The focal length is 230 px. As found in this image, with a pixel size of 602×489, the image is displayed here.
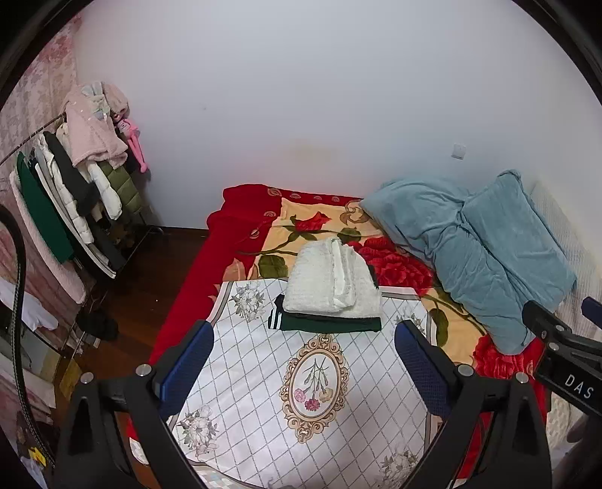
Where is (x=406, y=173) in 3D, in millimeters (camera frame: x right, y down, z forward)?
(633, -488, 1260)

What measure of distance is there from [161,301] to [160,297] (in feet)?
0.139

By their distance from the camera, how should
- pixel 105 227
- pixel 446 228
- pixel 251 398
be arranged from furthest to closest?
pixel 105 227 > pixel 446 228 > pixel 251 398

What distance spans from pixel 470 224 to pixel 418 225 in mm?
275

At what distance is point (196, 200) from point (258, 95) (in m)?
0.956

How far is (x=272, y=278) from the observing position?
1010 millimetres

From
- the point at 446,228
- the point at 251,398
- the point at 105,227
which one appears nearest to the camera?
the point at 251,398

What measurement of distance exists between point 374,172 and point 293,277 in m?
0.881

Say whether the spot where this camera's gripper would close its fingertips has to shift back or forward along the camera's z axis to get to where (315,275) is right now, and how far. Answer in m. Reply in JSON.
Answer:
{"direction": "forward", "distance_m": 0.669}

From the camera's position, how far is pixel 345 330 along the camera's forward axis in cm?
82.8

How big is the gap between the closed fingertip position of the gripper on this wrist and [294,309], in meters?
0.647

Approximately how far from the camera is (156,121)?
3.889 feet

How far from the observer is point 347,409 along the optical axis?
63.3 cm

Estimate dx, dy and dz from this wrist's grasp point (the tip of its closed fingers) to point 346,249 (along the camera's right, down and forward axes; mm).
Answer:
(156, -46, 689)

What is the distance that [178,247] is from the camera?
70.10 inches

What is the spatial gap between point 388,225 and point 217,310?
0.883 m

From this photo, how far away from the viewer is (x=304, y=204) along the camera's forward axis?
140.1 centimetres

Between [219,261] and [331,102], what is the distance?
101.6 cm

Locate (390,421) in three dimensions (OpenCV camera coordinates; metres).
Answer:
(0.294, 0.568, 0.581)

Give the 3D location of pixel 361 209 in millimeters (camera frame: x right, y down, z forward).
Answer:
(353, -261, 1362)

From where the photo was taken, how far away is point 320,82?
0.976m

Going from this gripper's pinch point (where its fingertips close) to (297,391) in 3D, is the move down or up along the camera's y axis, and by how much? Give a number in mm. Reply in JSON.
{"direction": "down", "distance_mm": 433}

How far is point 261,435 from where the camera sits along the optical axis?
21.65 inches

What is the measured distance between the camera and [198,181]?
1.526 m

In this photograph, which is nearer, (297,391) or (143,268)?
(297,391)

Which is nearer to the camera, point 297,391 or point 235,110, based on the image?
point 297,391
